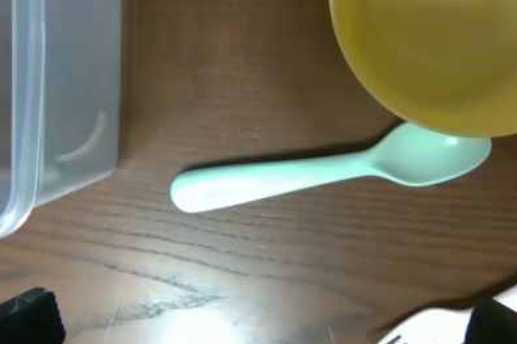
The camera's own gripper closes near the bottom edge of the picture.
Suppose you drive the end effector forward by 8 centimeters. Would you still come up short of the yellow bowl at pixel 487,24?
Yep
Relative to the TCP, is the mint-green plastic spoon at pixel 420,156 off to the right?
Yep
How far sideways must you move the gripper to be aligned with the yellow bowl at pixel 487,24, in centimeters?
11.1 centimeters right
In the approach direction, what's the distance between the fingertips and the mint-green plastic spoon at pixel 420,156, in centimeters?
12.3 centimeters
